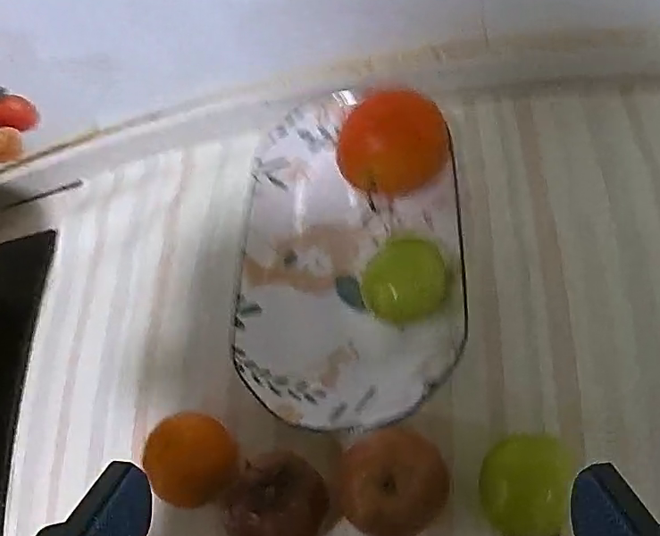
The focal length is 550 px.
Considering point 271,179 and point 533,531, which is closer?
point 533,531

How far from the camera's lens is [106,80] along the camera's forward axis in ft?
1.48

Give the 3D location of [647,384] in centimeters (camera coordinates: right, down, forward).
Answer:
(19.9, 7.0, 29.8)

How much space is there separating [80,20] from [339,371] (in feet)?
1.14

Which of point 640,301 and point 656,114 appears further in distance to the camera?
point 656,114

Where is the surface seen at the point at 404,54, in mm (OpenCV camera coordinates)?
(59, -177, 429)

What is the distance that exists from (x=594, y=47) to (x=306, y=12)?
0.758 ft

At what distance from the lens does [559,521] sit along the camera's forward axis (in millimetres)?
249

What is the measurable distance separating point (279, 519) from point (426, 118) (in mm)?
270

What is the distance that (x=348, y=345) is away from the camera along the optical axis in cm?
36.4

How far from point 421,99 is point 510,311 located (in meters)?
0.16

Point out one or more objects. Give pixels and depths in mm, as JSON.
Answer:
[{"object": "patterned oval plate", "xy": [292, 334], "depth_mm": 378}, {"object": "orange fruit", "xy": [392, 142], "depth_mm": 355}, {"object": "green apple", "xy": [526, 488], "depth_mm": 254}, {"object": "reddish apple", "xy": [395, 483], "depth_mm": 266}, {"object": "dark brown fruit", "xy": [274, 506], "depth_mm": 276}]

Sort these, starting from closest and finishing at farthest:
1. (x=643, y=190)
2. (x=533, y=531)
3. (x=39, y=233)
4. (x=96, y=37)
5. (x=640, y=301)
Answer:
(x=533, y=531) → (x=640, y=301) → (x=643, y=190) → (x=96, y=37) → (x=39, y=233)

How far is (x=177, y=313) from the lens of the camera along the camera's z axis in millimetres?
429

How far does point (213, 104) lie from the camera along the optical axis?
47.5 centimetres

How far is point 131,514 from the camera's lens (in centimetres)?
9.8

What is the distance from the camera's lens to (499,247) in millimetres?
374

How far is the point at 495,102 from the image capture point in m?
0.44
